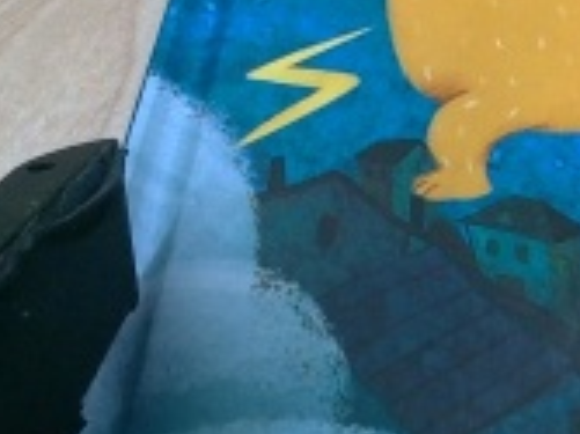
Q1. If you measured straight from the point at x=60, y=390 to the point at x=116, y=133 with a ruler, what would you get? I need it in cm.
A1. 5.1 cm

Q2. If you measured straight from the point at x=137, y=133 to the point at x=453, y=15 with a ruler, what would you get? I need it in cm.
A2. 5.4 cm

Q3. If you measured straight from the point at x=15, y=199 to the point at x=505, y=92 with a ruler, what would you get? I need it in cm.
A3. 7.1 cm

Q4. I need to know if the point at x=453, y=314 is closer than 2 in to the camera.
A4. nope

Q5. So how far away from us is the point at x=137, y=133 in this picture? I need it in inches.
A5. 4.5 in

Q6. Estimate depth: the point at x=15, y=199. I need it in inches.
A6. 3.2 in

